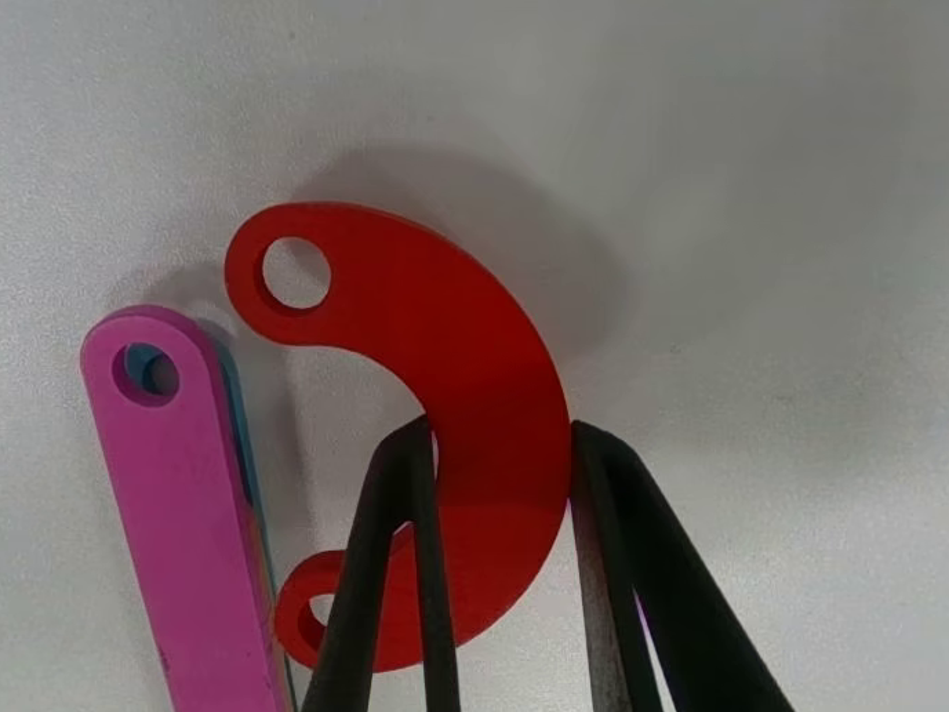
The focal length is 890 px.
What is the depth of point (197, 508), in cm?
14.0
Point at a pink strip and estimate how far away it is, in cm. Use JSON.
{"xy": [186, 551], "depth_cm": 14.5}
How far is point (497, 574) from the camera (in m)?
0.132
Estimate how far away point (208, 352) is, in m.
0.127
